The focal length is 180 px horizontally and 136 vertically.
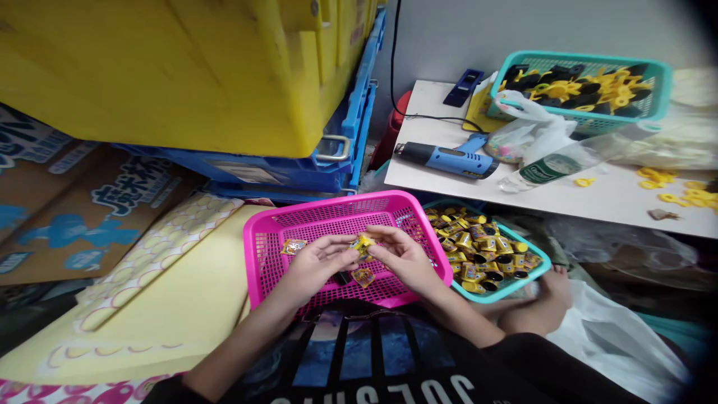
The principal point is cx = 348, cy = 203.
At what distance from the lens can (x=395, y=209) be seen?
1.395ft

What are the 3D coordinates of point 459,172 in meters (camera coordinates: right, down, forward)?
(0.282, -0.106, 0.446)

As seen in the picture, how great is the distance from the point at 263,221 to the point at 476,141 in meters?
0.60

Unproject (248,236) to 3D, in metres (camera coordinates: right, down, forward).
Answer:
(-0.188, 0.080, 0.330)

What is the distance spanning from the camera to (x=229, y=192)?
0.50 meters

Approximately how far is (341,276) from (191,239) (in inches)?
14.22

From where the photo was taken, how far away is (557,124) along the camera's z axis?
1.347 feet

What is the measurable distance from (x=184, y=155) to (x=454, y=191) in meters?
0.58

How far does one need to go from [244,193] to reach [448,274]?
0.54m

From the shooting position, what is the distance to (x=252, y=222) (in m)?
0.34

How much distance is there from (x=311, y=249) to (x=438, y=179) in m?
0.41

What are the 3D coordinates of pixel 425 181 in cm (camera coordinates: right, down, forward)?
(20.8, -7.9, 47.4)

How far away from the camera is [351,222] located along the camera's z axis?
43.4 cm

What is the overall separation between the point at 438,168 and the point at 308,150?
15.16 inches

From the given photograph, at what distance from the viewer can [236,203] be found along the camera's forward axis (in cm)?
46.7

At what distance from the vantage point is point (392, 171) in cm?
49.0

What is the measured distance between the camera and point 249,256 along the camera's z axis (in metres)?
0.32

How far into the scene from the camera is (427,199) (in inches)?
24.45
